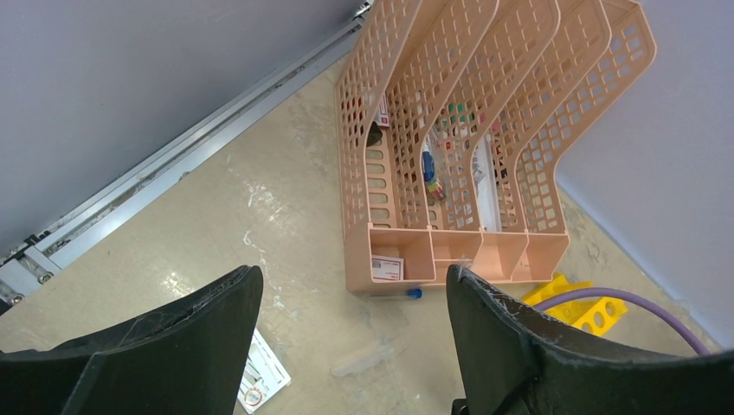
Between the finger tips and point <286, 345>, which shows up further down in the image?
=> In the image, point <286, 345> appears further down.
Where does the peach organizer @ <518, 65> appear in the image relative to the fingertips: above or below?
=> In the image, the peach organizer @ <518, 65> is above the fingertips.
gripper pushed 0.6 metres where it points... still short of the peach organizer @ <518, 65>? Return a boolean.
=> False
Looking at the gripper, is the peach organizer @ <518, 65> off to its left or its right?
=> My answer: right.
